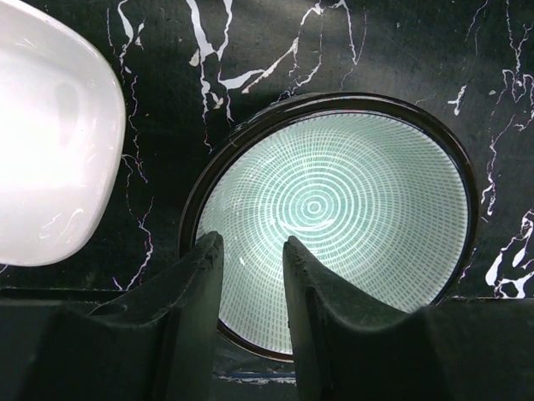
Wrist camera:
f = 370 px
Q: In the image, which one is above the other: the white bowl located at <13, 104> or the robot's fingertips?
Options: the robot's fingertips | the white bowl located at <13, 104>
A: the white bowl located at <13, 104>
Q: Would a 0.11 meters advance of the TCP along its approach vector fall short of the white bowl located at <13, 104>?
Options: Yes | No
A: No
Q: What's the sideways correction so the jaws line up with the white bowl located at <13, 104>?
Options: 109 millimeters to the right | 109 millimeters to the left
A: 109 millimeters to the left
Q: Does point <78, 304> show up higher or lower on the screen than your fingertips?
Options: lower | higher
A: lower
